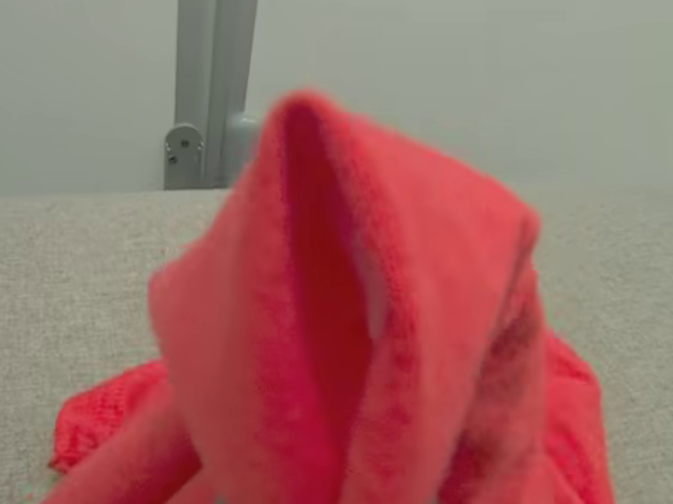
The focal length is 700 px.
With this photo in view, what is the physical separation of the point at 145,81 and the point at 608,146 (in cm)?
57.5

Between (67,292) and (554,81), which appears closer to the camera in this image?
(67,292)

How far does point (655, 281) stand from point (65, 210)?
0.31 meters

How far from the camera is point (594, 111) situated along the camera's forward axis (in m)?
0.85

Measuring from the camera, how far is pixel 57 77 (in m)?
0.60

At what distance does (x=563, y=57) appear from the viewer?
787 mm

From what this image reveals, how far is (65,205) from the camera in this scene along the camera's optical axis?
35.1 cm

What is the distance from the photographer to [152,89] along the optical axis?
2.102ft

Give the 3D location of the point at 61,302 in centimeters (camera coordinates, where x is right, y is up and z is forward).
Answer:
(-11.3, -2.1, 27.9)

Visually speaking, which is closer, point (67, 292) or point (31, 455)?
point (31, 455)

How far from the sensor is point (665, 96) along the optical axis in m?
0.88

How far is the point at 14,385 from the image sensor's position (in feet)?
0.78

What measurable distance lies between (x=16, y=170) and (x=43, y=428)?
480mm

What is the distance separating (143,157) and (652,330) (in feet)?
1.63

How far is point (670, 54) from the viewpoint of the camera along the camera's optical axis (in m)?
0.83

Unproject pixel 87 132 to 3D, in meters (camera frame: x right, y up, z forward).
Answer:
(-0.231, 0.110, 0.643)
